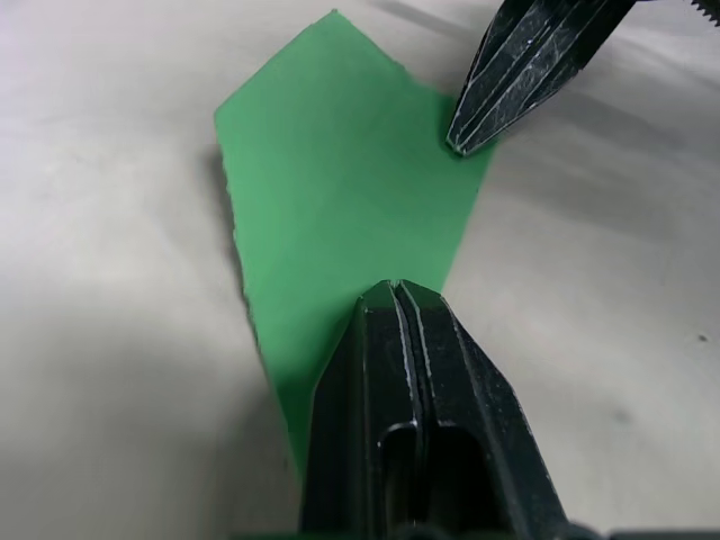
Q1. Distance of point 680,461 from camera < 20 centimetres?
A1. Yes.

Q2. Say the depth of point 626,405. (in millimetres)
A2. Approx. 95 millimetres.

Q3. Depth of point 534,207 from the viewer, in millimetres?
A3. Approx. 125 millimetres.

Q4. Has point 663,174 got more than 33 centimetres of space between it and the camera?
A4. No.

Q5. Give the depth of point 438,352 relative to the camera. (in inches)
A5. Approx. 2.6 inches.

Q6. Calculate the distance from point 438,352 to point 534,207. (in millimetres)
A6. Approx. 75 millimetres.

